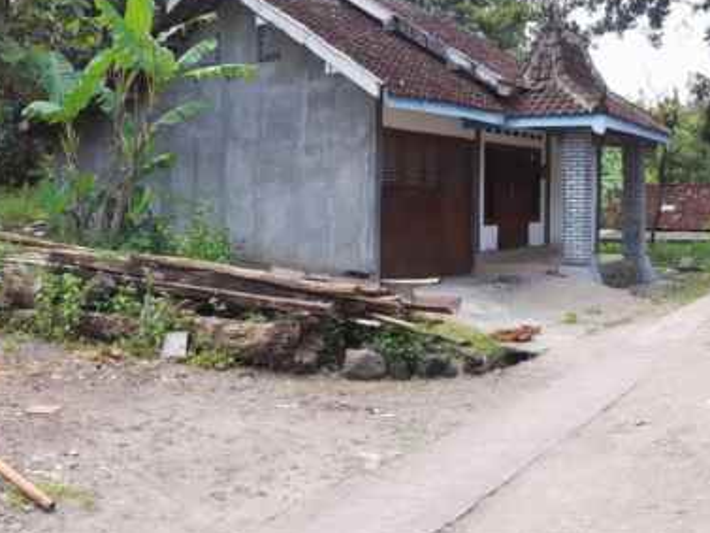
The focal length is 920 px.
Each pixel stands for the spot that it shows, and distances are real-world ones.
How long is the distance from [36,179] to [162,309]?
15.6 m

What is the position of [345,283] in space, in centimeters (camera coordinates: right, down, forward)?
(-8, 15, 861)

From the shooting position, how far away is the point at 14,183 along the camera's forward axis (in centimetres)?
2375

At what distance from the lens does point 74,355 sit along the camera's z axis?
27.3ft

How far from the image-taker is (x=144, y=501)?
5127 millimetres

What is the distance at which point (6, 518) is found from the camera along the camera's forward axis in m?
4.82

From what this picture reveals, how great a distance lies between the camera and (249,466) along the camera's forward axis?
227 inches

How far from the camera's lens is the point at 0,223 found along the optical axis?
14.5 metres

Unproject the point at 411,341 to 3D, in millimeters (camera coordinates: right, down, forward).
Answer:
(529, 688, 8488)

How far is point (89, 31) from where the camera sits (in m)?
15.5

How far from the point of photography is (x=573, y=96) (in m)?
13.9

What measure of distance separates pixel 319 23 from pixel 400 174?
2472 millimetres

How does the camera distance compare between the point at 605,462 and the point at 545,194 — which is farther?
the point at 545,194

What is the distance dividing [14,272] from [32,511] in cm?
494

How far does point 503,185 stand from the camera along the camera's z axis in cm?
1703

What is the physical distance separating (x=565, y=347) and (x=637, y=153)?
27.3ft

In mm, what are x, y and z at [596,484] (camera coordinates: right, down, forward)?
(1370, 1237, 5189)

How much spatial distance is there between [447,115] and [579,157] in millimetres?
2389

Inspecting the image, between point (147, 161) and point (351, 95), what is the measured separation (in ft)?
9.53

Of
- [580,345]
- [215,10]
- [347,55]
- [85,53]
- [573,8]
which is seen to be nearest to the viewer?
[580,345]

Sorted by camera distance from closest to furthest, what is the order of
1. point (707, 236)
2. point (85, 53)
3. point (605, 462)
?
point (605, 462)
point (85, 53)
point (707, 236)

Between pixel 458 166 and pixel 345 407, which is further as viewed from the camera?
pixel 458 166

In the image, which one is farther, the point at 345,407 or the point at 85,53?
the point at 85,53
